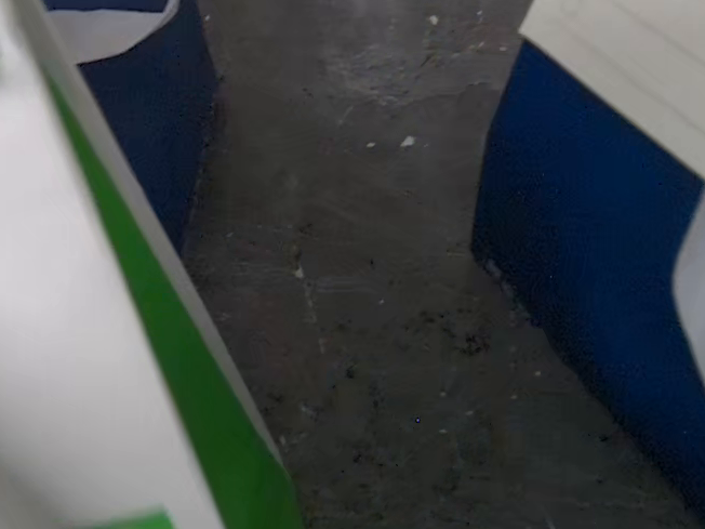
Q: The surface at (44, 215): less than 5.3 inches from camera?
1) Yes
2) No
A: 1) Yes
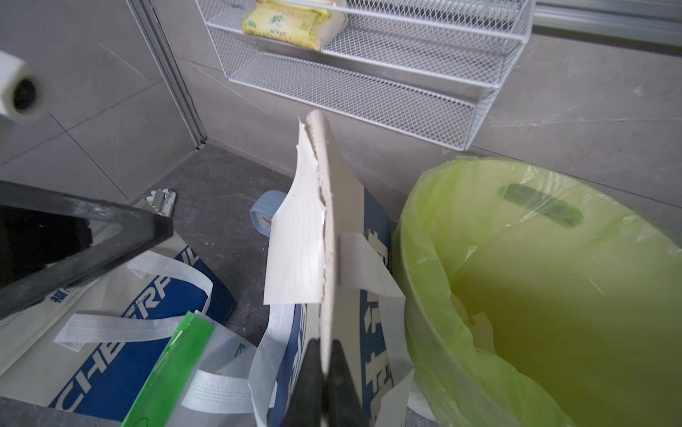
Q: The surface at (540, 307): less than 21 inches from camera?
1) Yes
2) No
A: 1) Yes
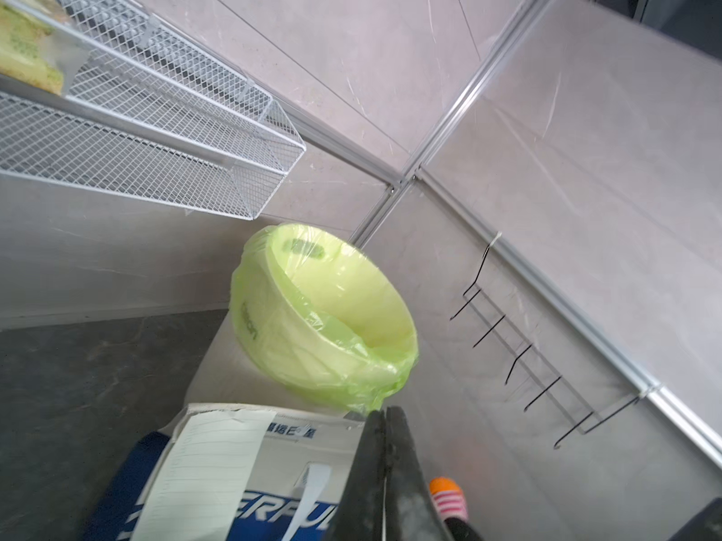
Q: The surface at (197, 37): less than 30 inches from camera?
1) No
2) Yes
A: 2) Yes
